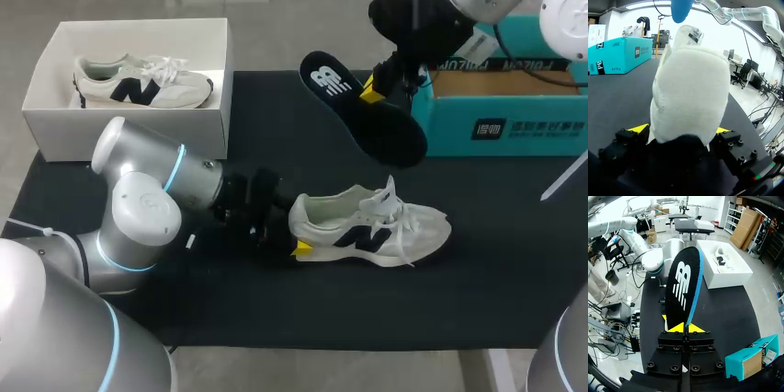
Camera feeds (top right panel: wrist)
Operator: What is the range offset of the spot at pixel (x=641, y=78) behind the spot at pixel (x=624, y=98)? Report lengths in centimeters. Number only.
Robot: 9.7
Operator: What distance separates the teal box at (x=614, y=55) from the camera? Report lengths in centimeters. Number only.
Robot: 21.9
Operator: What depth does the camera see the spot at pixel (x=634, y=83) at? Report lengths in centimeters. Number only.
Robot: 23.2
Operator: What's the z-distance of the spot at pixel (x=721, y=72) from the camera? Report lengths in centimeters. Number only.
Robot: 5.1
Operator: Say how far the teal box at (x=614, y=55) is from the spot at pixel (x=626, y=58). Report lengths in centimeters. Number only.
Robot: 5.9
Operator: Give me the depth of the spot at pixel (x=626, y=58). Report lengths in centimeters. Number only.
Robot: 25.5
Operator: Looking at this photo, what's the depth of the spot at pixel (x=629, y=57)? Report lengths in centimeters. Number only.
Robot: 27.5
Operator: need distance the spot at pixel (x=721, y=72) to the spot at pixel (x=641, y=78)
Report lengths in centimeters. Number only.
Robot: 28.1
